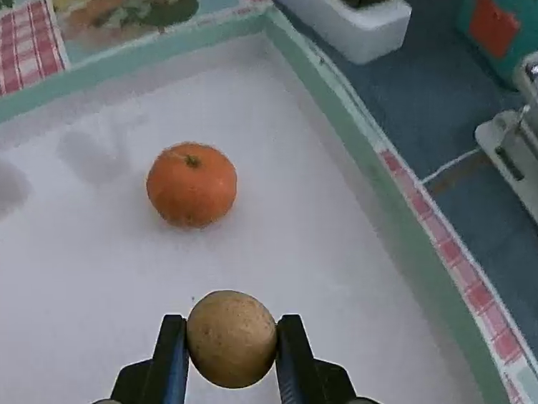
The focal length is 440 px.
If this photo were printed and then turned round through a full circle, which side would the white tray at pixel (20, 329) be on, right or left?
left
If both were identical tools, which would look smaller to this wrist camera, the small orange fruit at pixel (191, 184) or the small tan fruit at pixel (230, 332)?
the small orange fruit
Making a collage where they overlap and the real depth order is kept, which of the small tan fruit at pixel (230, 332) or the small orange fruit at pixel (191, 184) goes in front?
the small tan fruit
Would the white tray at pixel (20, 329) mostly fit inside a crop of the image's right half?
no
